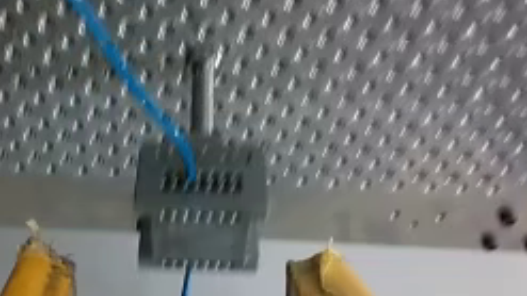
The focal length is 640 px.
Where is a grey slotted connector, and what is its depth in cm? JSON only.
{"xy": [199, 218], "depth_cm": 21.9}
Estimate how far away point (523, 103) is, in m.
0.354
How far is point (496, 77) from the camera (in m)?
0.340
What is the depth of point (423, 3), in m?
0.310
